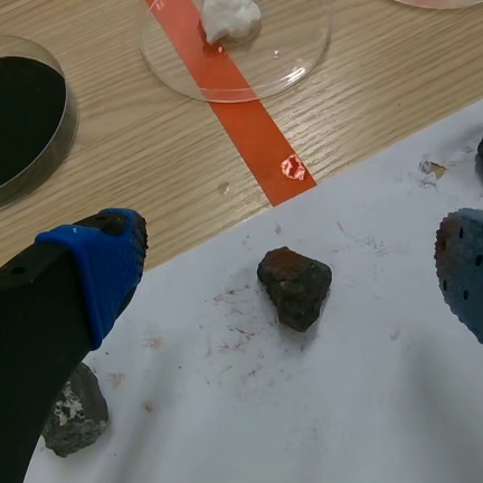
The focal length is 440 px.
In this image, is the dark brown rock @ (296, 281) narrower than 4cm?
Yes.
What's the camera's distance to the white paper sheet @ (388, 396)?
Around 14.3cm.
Judging from the image, how far is the white paper sheet @ (388, 396) from the dark brown rock @ (296, 281)?
Around 4.8cm.
